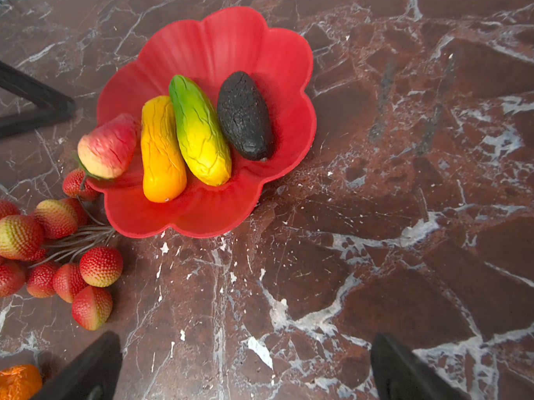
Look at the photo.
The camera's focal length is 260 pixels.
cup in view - 0
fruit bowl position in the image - column 222, row 39
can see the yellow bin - 0
